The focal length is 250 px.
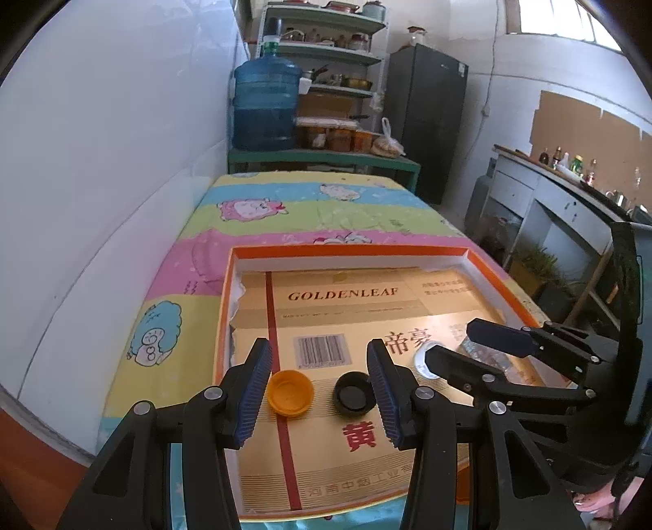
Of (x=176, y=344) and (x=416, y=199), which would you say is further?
(x=416, y=199)

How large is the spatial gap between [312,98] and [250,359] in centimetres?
111.5

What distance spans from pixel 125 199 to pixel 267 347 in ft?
0.678

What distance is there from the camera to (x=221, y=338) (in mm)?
158

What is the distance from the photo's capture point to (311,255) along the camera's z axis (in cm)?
26.3

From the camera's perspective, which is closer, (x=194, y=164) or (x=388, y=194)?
(x=194, y=164)

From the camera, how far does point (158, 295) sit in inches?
8.64

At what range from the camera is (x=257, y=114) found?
0.795 m

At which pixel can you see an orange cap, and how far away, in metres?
(290, 392), 0.148 metres

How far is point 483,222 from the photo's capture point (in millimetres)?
1339

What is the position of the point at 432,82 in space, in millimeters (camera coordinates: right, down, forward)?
(903, -1587, 1408)

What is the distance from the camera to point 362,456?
0.127 m

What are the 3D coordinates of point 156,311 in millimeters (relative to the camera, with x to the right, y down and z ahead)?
(-155, 30, 199)

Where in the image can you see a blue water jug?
[265, 106]

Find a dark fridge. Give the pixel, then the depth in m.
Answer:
(424, 118), 1.618 m

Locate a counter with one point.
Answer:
(562, 192)

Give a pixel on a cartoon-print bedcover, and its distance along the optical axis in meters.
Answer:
(310,204), 0.444 meters

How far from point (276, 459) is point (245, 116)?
1.028 meters

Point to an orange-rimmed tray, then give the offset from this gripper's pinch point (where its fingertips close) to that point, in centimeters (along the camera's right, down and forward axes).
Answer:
(493, 281), offset (21.4, -3.2, 12.8)

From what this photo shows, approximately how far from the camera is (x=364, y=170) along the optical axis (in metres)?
2.031

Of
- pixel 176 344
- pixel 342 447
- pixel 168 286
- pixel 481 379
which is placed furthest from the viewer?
pixel 168 286

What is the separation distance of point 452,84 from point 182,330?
2409mm

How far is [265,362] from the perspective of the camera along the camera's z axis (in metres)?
0.108
